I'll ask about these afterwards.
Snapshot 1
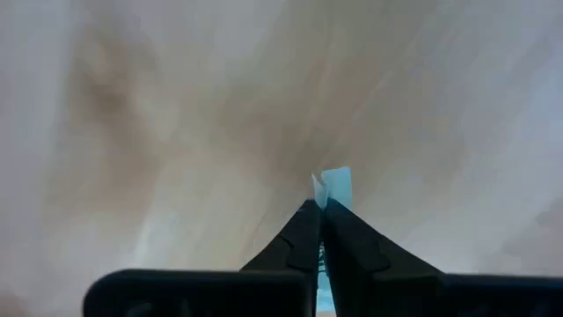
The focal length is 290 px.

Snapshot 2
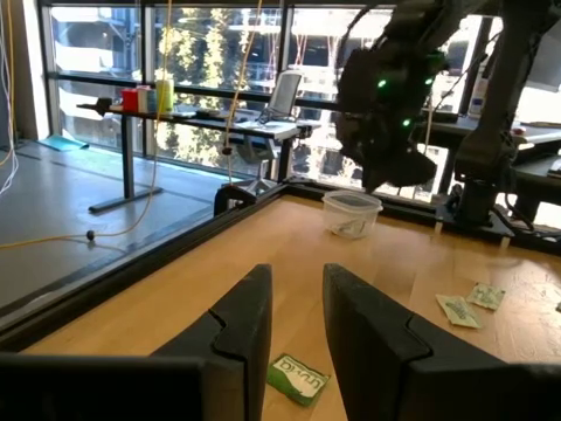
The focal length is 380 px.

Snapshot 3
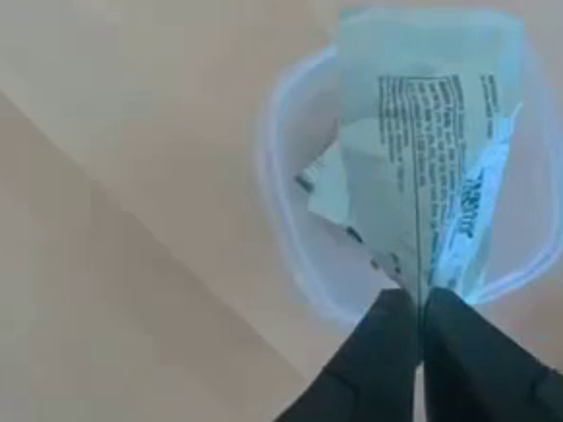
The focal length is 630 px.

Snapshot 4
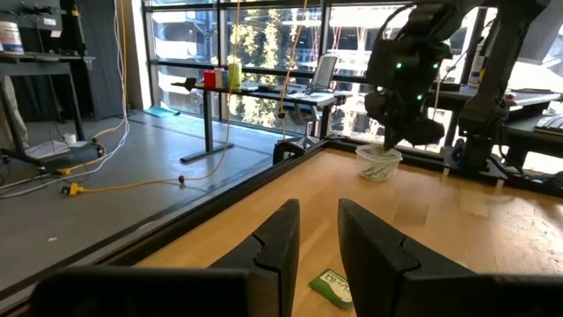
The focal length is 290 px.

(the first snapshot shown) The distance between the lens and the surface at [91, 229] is 13.5 cm.
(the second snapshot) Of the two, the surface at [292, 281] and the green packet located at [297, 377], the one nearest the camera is the green packet located at [297, 377].
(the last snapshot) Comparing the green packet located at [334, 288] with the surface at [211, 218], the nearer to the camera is the green packet located at [334, 288].
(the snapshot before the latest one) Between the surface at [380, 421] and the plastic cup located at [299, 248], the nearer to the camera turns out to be the surface at [380, 421].
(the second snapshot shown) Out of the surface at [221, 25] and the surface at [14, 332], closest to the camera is the surface at [14, 332].
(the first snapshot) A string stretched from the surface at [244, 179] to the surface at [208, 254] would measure 4.5 cm.
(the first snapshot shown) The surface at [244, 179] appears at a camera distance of 12.3 cm.
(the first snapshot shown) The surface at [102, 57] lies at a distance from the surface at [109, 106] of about 1.8 cm.
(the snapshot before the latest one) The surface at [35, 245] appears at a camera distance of 20.5 cm.
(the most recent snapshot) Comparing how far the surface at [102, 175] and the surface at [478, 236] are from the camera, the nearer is the surface at [478, 236].
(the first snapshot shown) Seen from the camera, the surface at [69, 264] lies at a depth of 14.3 cm.
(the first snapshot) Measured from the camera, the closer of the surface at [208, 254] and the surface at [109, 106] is the surface at [109, 106].
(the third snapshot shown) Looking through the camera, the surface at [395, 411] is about 6.2 cm away.
